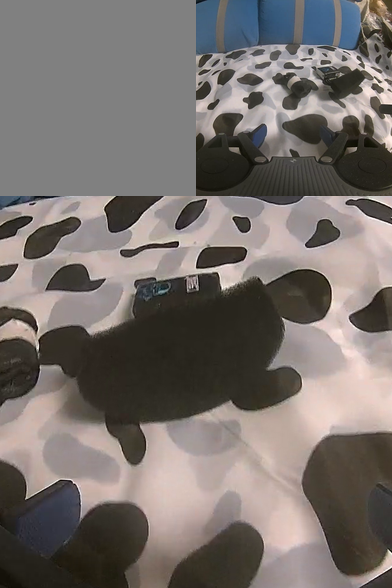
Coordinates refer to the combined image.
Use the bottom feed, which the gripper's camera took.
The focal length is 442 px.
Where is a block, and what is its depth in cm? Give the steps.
Location: (182, 365)
Endpoints: (84, 399), (280, 317)
Size in pixels = sqrt((280 - 84)^2 + (399 - 317)^2) = 212 px
True size: about 13.1 cm
Depth = focal length * true size / size in pixels = 442 * 13.1 / 212 = 27.3 cm
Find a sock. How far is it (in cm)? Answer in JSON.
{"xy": [12, 353], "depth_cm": 30.1}
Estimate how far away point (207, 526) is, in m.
0.236
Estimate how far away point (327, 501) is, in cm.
23.6
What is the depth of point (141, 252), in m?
0.441
